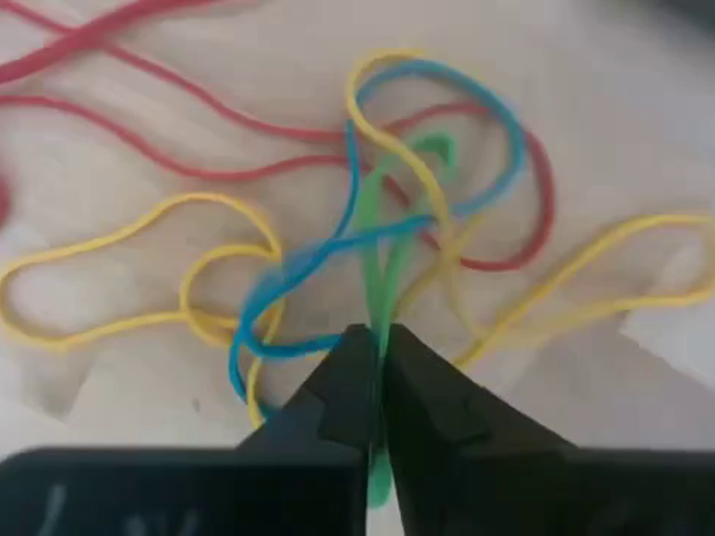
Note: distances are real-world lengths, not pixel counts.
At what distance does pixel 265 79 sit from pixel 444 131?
1.69 inches

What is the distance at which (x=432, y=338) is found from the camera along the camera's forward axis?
128 millimetres

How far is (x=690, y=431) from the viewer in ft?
0.467

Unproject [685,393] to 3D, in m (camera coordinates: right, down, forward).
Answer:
(0.091, 0.035, 0.139)

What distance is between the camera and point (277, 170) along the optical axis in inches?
4.44

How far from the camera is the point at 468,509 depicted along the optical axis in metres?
0.057

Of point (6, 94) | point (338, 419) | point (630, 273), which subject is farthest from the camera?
point (630, 273)

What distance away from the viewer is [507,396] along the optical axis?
13.4cm

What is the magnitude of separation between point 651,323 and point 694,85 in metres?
0.060

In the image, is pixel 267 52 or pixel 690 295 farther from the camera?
pixel 690 295

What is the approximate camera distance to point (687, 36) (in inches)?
4.49

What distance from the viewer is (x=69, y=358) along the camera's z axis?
0.120m

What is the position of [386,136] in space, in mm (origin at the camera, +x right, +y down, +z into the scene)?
(7, -31, 113)

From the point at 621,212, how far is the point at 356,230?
6.6 centimetres

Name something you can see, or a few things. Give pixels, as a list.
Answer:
- green band [376,276]

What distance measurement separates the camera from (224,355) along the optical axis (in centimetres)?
12.3

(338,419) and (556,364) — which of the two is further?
(556,364)

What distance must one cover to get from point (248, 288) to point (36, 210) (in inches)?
2.10
